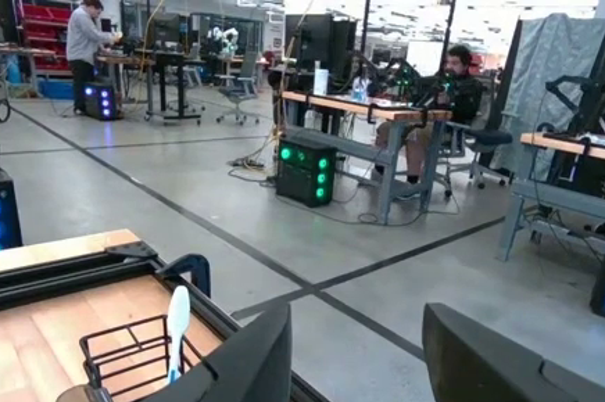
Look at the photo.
Q1. Tell me the along-axis distance from the gripper's tips to the white toothbrush @ (179, 304).
A1. 16.9 centimeters

Q2. Relative to the gripper, how far over to the left or right is the white toothbrush @ (179, 304)?
A2. left: 10.5 centimeters

